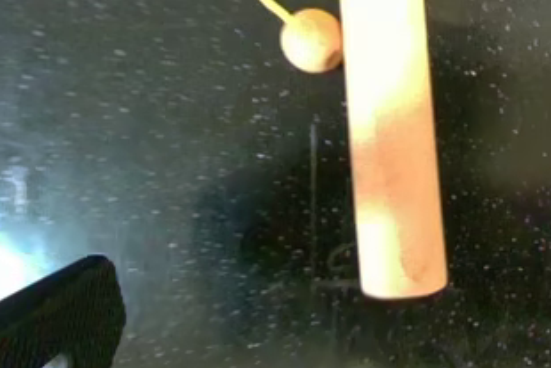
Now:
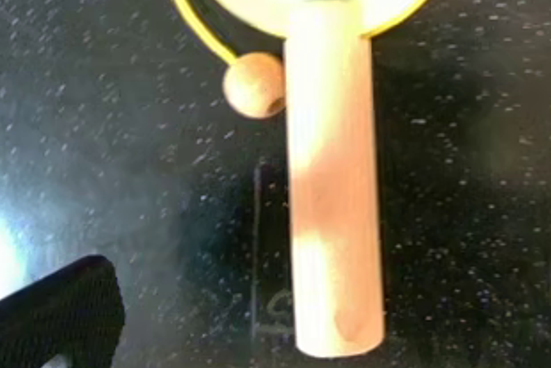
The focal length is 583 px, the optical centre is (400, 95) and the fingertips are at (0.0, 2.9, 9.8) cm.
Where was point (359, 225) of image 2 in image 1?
[419, 173]
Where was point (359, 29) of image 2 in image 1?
out of view
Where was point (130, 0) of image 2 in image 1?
out of view
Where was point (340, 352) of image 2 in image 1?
[406, 293]
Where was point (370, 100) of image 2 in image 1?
[426, 52]
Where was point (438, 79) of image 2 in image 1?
[488, 31]
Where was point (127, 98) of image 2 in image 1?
[183, 61]
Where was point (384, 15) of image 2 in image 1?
out of view
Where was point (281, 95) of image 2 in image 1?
[338, 48]
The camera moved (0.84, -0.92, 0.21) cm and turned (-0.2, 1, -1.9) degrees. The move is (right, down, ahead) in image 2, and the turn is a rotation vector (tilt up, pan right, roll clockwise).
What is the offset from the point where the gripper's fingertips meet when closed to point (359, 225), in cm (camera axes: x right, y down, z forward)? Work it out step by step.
Match in image 1: (419, 173)
Lens distortion: small
Without the rotation = (419, 173) rotated by (0.2, -1, 1.9) degrees = (406, 171)
Disparity in y = 171 - 225 = -54 px
Pixels from centre = 171 - 95 = 76 px
Depth = (focal length * move down - pixels from centre * move ahead) / disparity = (583 * (-0.92) - 76 * 0.21) / (-54) = (-536.36 - 15.96) / (-54) = -552.32 / (-54) = 10.2 cm
Right of the camera = (x - centre x) * depth / focal length = (359 - 400) * 10.2 / 583 = -0.7 cm
Down from the camera = (y - centre y) * depth / focal length = (225 - 95) * 10.2 / 583 = 2.3 cm
From the fingertips = (right, down, depth) - fingertips = (-0.7, 2.3, 10.2) - (0.0, 2.9, 9.8) = (-0.7, -0.6, 0.4) cm
Would closing now pinch that exact spot? maybe
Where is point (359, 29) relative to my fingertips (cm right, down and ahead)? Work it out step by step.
Match in image 1: out of view, so can't triangulate
Estimated depth ~ 10.3 cm
Right of the camera = (x - centre x) * depth / focal length = (359 - 400) * 10.3 / 583 = -0.7 cm
Down from the camera = (y - centre y) * depth / focal length = (29 - 95) * 10.3 / 583 = -1.2 cm
From the fingertips = (right, down, depth) - fingertips = (-0.7, -1.2, 10.3) - (0.0, 2.9, 9.8) = (-0.7, -4.1, 0.5) cm
Would closing now pinch that exact spot? no
